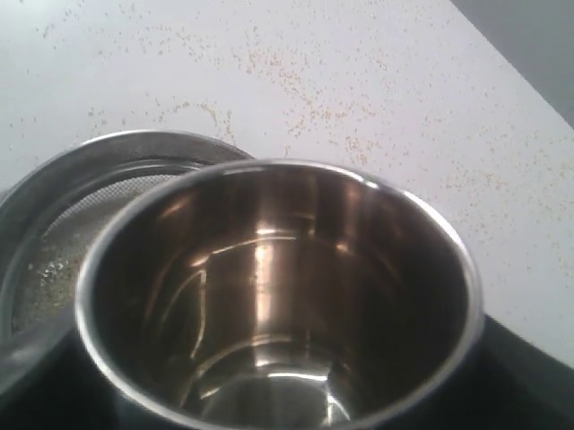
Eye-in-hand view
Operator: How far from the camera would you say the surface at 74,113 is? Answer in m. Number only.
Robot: 0.362
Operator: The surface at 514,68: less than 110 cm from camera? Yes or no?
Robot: Yes.
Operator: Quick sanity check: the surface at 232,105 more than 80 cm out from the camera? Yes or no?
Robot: No.
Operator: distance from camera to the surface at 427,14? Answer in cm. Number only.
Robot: 53.9
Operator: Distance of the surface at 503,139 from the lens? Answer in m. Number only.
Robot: 0.468
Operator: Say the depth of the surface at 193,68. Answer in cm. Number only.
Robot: 41.4
